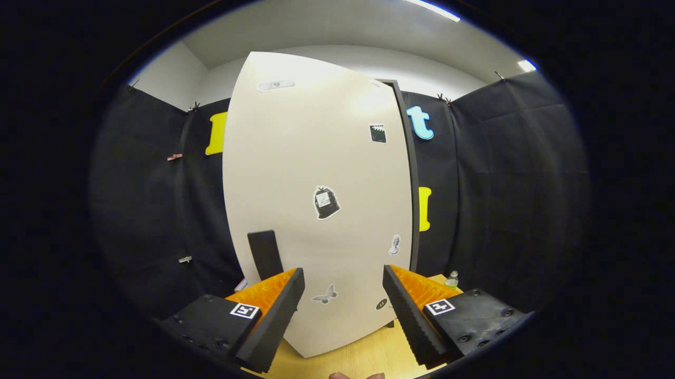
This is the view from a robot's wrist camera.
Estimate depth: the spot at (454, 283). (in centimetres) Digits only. 45.3
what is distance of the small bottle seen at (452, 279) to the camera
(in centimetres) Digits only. 47.0
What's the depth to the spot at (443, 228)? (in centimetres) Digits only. 91.4
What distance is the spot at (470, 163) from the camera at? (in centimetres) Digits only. 82.3
